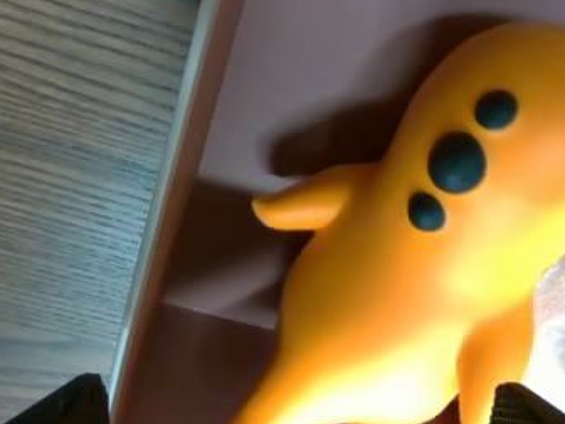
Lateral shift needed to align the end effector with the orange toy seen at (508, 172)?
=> 1.9 inches right.
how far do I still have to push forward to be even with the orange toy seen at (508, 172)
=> 1.8 inches.
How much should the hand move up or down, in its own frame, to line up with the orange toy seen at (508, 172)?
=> 1.0 inches up.
